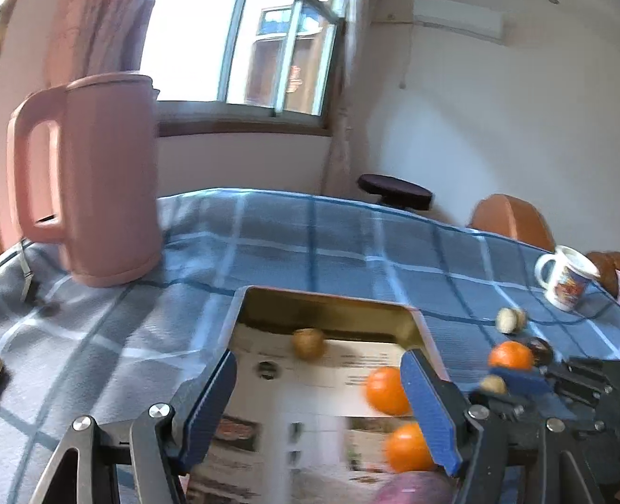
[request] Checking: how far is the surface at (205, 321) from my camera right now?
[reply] 0.245 m
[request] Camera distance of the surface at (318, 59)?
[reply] 2.008 m
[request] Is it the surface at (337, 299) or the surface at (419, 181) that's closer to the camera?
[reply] the surface at (337, 299)
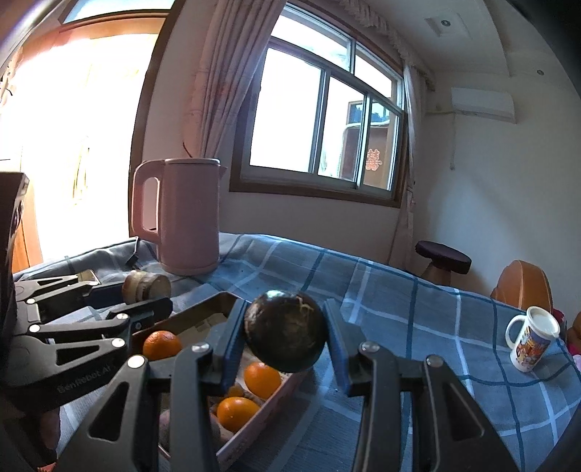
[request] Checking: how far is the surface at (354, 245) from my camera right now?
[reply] 1.944 m
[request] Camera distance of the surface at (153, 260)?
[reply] 0.444 m
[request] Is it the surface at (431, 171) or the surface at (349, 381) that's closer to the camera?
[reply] the surface at (349, 381)
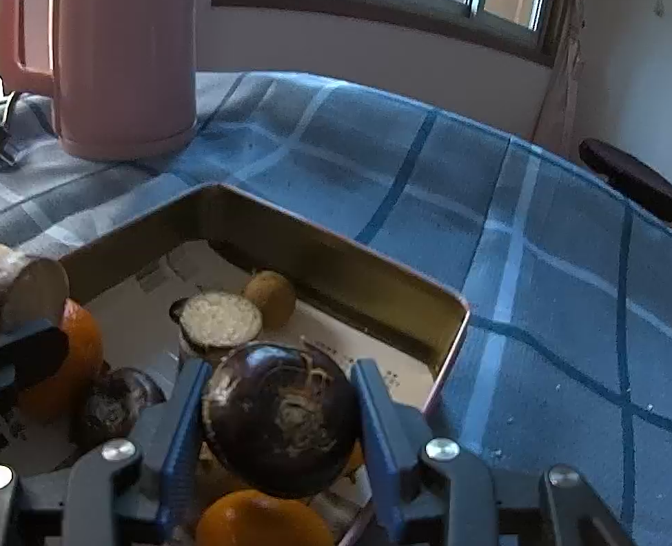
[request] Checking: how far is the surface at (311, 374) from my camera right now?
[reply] 0.104 m
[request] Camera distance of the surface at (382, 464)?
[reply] 0.081 m
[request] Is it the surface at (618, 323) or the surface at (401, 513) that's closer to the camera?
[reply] the surface at (401, 513)
